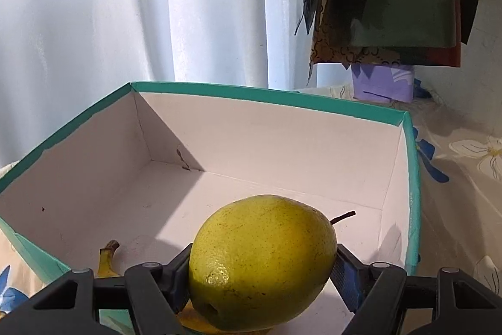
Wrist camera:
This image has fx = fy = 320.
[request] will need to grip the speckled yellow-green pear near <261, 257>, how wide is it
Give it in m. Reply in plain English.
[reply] Edge to edge, the speckled yellow-green pear near <261, 257> spans 0.052 m.
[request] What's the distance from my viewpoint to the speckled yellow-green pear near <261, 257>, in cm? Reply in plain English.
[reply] From the lens, the speckled yellow-green pear near <261, 257> is about 10.0 cm away.
